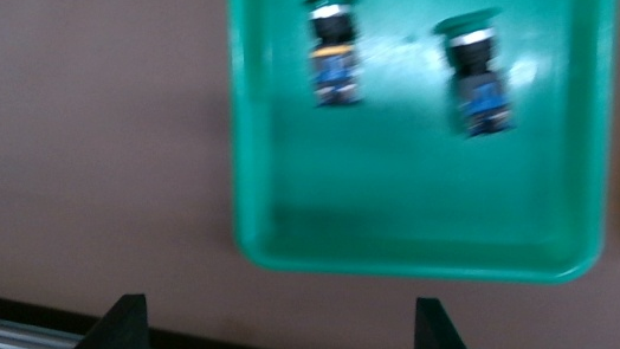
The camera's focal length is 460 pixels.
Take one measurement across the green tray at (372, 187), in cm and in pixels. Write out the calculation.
Actual span ≈ 24.9 cm
Edge pixels: (232, 69), (611, 69)
Apparent span = 611 − 232 = 379 px
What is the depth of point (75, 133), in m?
0.375
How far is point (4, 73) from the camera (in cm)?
37.8
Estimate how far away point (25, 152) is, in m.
0.385
